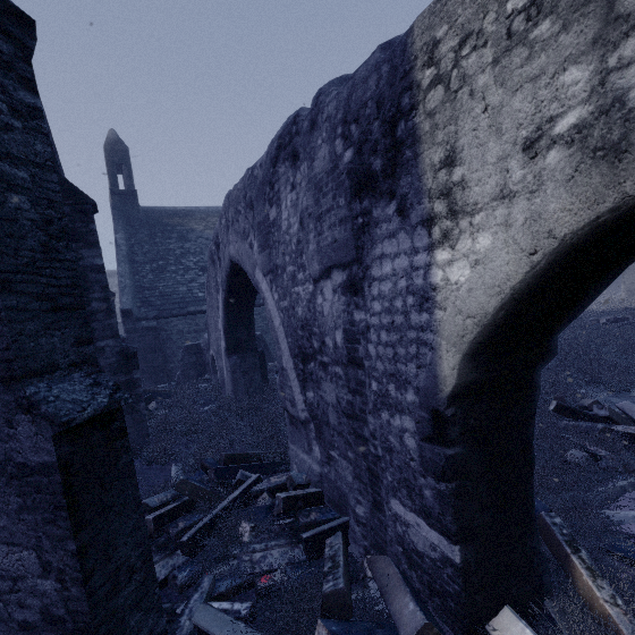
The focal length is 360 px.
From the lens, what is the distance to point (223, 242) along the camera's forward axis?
7522 mm

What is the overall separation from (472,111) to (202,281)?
53.9 ft

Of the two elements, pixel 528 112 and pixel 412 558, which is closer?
pixel 528 112

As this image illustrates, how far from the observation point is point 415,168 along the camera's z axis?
220 cm

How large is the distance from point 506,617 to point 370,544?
4.06 ft

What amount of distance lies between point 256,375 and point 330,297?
6534 mm

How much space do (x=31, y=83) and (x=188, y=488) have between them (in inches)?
169

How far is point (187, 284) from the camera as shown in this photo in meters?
16.6

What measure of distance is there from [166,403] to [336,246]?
8365mm

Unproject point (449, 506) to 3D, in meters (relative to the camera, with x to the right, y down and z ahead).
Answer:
(0.82, 1.18, 2.26)

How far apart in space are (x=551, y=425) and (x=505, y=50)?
5970mm

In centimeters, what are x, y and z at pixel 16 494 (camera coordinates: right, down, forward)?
(-195, 115, 223)

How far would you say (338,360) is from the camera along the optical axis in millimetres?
3483

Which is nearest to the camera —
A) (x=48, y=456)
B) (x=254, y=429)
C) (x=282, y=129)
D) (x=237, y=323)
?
(x=48, y=456)

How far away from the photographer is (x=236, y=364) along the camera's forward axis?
924 centimetres

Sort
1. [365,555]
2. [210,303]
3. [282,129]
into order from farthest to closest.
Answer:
1. [210,303]
2. [282,129]
3. [365,555]

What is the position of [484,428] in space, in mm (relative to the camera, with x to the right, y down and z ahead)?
(1061, 707, 2330)

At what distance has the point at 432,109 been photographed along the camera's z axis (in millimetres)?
2017

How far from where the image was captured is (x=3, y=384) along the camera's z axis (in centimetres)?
220

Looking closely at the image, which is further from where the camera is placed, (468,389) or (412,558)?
(412,558)

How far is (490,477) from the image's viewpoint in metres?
2.34

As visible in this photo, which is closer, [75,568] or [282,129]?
[75,568]

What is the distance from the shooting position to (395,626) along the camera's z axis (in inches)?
90.4
